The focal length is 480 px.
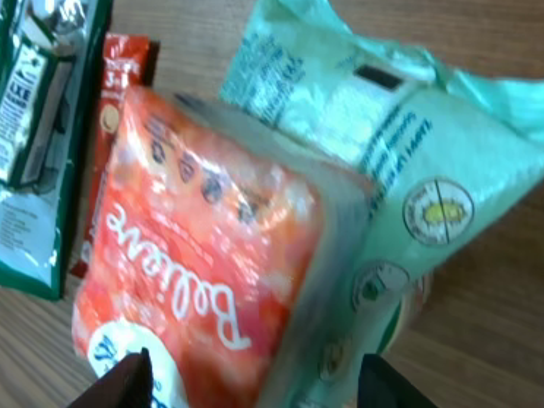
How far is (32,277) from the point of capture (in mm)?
324

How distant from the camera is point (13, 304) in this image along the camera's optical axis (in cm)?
35.4

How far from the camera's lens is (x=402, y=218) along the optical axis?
0.303ft

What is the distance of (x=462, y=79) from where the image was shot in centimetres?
10.1

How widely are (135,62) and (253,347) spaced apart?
0.227 meters

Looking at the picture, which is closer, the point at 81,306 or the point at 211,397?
the point at 211,397

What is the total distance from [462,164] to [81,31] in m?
0.268

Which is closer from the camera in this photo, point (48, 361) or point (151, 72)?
point (151, 72)

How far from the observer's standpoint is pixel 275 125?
107 mm

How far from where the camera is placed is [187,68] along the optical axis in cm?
26.2

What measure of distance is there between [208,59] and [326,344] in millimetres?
194

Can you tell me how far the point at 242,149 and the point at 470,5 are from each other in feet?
0.502

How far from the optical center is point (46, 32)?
0.270 metres

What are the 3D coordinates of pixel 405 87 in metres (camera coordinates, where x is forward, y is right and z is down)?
(0.096, 0.027, -0.023)

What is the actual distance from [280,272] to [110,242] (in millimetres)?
45

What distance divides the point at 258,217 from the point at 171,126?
26 millimetres

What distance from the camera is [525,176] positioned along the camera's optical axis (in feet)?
0.292

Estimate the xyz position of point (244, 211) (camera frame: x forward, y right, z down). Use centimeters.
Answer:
(8.4, -0.5, 0.1)

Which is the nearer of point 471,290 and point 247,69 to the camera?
point 247,69

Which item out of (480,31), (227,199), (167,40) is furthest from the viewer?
(167,40)

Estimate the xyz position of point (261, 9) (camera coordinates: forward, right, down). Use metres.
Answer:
(0.117, -0.003, -0.048)

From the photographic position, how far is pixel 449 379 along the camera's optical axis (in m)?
0.203

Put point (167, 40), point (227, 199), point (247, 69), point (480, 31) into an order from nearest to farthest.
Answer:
point (227, 199) → point (247, 69) → point (480, 31) → point (167, 40)
